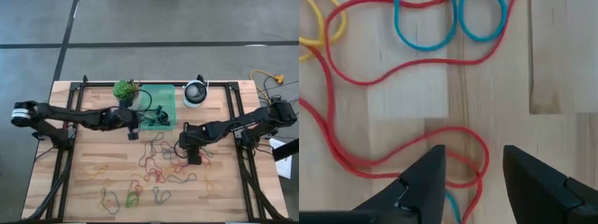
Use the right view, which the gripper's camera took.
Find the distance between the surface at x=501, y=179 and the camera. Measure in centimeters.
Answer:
Around 14.1 centimeters.
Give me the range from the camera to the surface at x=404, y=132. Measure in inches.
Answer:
Around 5.6 inches.
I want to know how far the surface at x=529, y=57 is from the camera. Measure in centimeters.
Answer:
Around 13.7 centimeters.
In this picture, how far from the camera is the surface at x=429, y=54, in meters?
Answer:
Around 0.139 meters.
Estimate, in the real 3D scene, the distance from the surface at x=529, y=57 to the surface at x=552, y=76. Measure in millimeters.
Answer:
Around 16 millimeters.
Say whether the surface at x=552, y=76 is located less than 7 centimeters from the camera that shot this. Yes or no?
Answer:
No.
